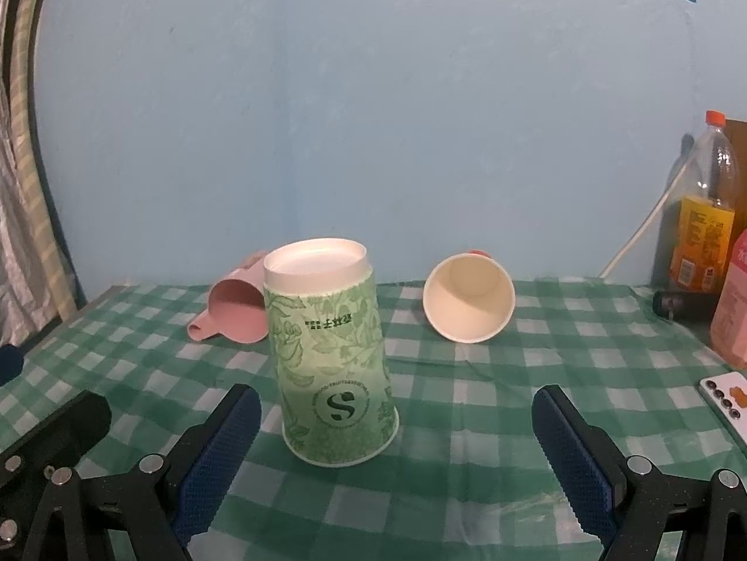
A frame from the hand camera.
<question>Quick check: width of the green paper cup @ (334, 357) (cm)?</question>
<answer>Just about 6.6cm.</answer>
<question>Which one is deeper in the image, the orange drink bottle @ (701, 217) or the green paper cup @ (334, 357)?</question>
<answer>It would be the orange drink bottle.</answer>
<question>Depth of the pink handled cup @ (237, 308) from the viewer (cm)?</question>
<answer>About 38.7cm.</answer>
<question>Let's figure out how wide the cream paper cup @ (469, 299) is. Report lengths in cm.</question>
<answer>About 9.1cm, judging by the image.</answer>
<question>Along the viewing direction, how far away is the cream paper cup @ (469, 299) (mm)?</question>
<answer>About 407mm from the camera.</answer>
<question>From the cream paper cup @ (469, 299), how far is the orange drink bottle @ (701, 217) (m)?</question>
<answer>~0.333m</answer>
